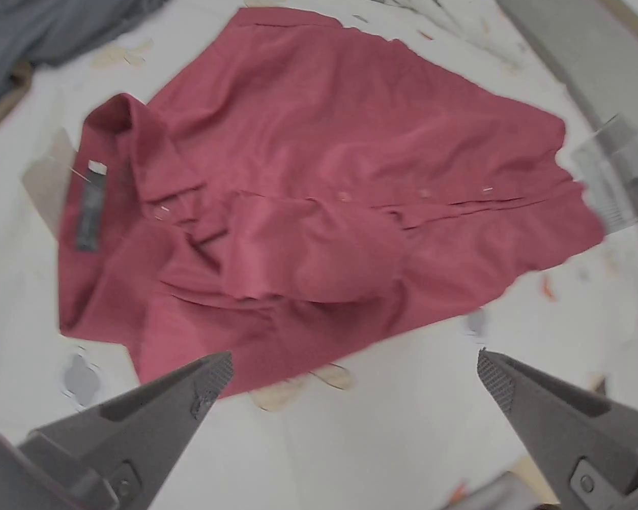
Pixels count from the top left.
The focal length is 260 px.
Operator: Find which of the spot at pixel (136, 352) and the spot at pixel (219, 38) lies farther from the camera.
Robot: the spot at pixel (219, 38)
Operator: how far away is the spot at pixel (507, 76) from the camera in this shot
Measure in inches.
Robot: about 17.3 inches
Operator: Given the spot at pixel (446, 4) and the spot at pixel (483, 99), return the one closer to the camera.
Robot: the spot at pixel (483, 99)
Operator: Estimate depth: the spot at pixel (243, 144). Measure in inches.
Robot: about 8.8 inches
